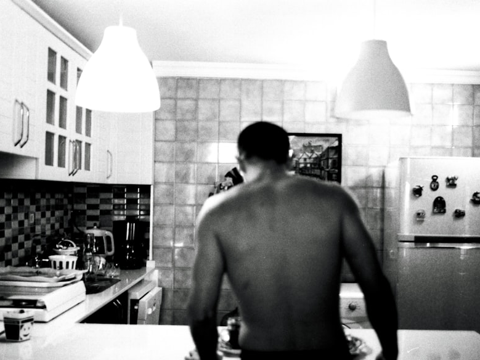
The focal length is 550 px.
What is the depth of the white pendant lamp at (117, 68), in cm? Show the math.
Edge pixels: (119, 23), (119, 113)
Actual size ≈ 30.6 cm
Apparent size = 113 - 23 = 90 px
Depth = focal length × actual size / apparent size = 550 × 30.6 / 90 = 187.0 cm
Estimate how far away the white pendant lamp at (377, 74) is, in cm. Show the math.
Edge pixels: (372, 39), (372, 119)
Actual size ≈ 31.4 cm
Apparent size = 119 - 39 = 80 px
Depth = focal length × actual size / apparent size = 550 × 31.4 / 80 = 215.9 cm
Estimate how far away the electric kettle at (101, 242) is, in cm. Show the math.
Edge pixels: (96, 223), (96, 255)
Actual size ≈ 23.3 cm
Apparent size = 255 - 223 = 32 px
Depth = focal length × actual size / apparent size = 550 × 23.3 / 32 = 400.5 cm
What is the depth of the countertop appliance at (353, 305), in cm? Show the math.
Edge pixels: (346, 282), (357, 327)
Actual size ≈ 32.5 cm
Apparent size = √((357 - 346)² + (327 - 282)²) = 46 px
Depth = focal length × actual size / apparent size = 550 × 32.5 / 46 = 388.6 cm
